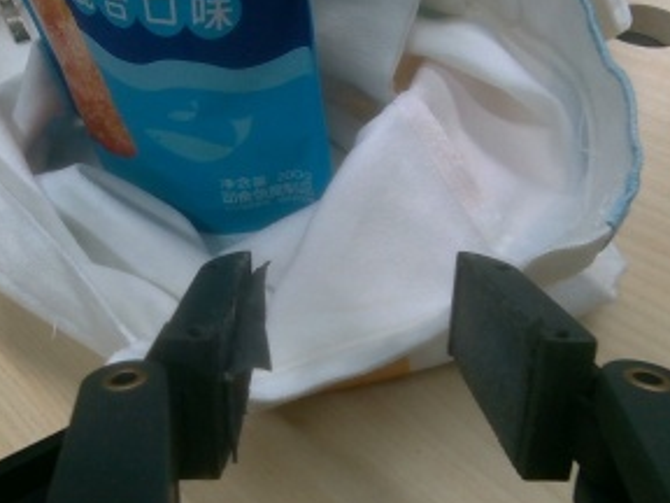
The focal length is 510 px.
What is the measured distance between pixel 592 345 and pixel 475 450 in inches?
4.16

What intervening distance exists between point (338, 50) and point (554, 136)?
3.30 inches

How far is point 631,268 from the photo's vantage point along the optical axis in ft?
0.678

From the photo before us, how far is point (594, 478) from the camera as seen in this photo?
7.1cm

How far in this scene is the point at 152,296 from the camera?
0.152m

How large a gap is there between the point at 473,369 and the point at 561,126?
0.393ft

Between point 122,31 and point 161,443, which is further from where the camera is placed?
point 122,31

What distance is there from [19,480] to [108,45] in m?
0.136

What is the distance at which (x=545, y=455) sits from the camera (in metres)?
0.076

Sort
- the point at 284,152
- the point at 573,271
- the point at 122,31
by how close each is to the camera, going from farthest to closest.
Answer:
1. the point at 284,152
2. the point at 122,31
3. the point at 573,271

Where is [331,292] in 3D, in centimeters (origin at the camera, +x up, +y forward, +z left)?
(-1.3, 15.6, 0.1)

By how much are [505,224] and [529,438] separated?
0.373 feet

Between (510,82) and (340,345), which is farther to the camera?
(510,82)

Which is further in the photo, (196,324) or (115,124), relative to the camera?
(115,124)

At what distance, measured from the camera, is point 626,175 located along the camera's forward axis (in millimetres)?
136

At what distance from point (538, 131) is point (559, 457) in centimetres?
13.7

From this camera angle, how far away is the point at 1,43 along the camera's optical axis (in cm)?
25.2

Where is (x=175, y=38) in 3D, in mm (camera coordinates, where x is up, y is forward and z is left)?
(63, 147, 47)

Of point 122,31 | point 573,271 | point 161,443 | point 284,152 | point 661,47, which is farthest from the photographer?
point 661,47

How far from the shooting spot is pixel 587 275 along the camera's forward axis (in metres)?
0.171

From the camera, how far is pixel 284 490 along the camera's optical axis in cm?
15.7

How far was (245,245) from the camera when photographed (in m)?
0.198

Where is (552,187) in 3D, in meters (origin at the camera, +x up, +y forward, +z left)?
(0.022, 0.181, -0.075)
